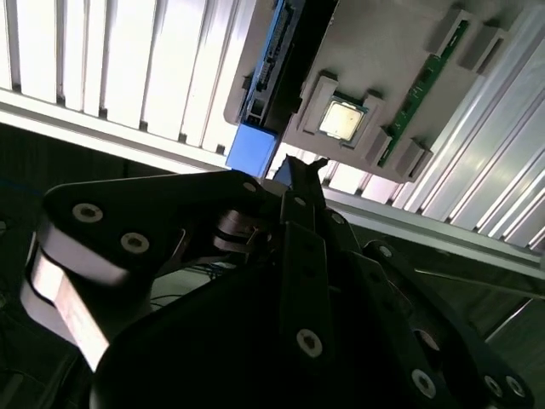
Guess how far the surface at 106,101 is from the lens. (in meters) 0.325 meters
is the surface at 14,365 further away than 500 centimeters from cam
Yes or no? no
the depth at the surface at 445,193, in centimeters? 37.7 centimeters
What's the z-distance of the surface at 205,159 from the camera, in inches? 14.0 inches
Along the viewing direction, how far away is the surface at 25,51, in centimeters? 29.8 centimeters
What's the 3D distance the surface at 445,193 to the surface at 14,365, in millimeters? 2500 millimeters
